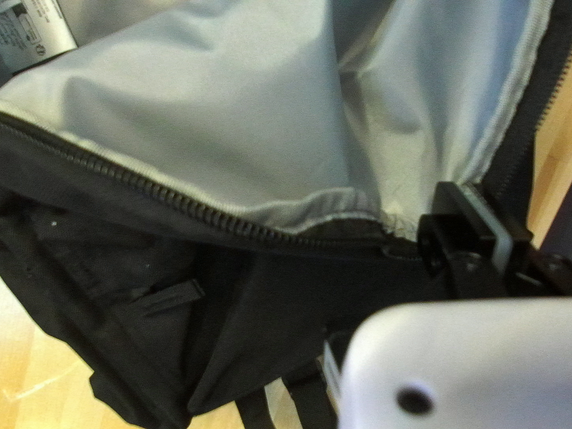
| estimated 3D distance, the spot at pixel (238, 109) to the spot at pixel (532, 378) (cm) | 12.8 |
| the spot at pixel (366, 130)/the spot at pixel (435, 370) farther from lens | spot at pixel (366, 130) |
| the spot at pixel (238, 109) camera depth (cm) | 15.9 |
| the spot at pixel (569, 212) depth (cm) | 48.1 |
